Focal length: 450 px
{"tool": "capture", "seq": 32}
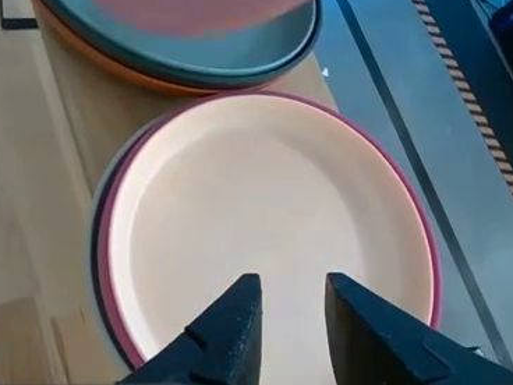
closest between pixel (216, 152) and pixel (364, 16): Pixel (216, 152).
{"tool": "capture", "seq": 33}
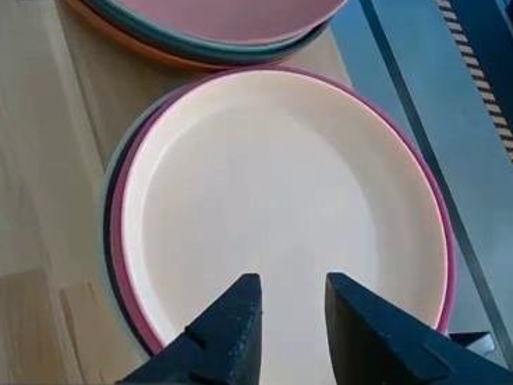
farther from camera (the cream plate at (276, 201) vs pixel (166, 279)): The cream plate at (276, 201).
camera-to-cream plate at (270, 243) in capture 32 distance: 26.0 cm.
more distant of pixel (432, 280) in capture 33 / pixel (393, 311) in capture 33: Pixel (432, 280) in capture 33.
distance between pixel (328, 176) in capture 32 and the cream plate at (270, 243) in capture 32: 6.2 cm.
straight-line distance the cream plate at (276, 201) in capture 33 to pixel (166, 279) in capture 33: 7.9 cm.
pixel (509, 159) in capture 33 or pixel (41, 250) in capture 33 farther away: Pixel (509, 159) in capture 33.
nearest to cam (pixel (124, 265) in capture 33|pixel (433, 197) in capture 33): Pixel (124, 265) in capture 33.
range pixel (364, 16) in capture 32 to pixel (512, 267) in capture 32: 132.5 cm.
